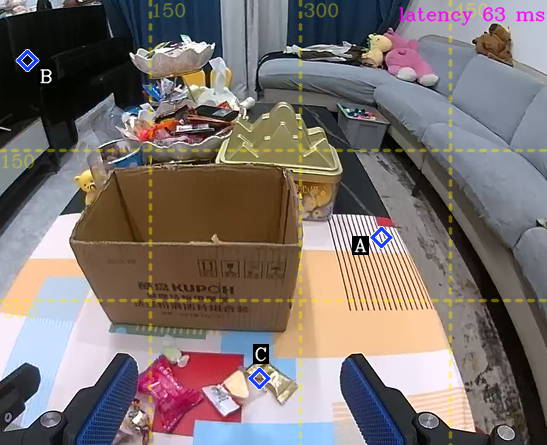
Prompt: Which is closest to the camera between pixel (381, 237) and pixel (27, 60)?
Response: Looks like pixel (381, 237).

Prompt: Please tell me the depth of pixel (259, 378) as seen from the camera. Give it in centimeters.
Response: Somewhere near 30.7 cm.

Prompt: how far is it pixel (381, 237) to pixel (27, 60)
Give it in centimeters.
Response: About 209.3 cm apart.

